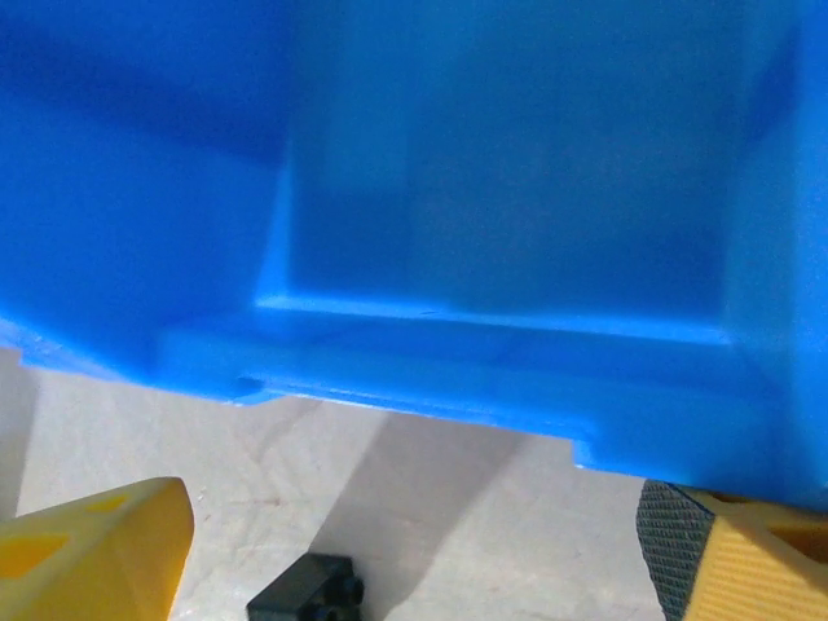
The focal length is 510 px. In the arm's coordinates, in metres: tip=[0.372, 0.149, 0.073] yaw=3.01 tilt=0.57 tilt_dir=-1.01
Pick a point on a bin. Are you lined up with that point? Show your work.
Bin: at (427, 375)
Where the gripper would land: (492, 425)
Error right in the image ≈ 0.002 m
Error up in the image ≈ 0.023 m
Image right, in the arm's axes = (cos(yaw), sin(yaw)) = (cos(3.01), sin(3.01)) = (-0.991, 0.131)
Image up, in the arm's axes = (-sin(yaw), cos(yaw)) = (-0.131, -0.991)
Move = error right × image right + error up × image up = 0.002 × (-0.991, 0.131) + 0.023 × (-0.131, -0.991) = (-0.005, -0.023) m
New position = tip + move = (0.372, 0.149) + (-0.005, -0.023) = (0.367, 0.126) m
Length of the move = √((-0.005)² + (-0.023)²) = 0.024 m
Lined up (within 0.02 m)? 0.024 ≥ 0.02, so no
